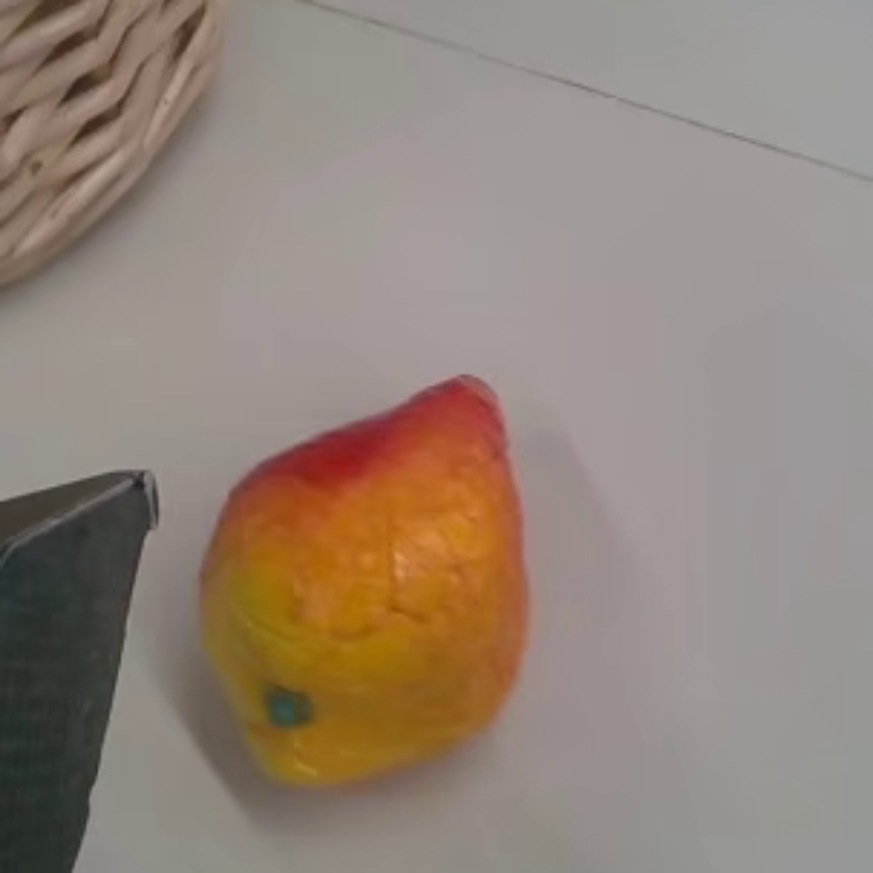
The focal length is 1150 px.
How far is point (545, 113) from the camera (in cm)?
28.1
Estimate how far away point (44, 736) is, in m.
0.08
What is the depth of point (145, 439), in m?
0.21
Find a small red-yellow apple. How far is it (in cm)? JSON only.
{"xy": [367, 589], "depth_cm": 15.2}
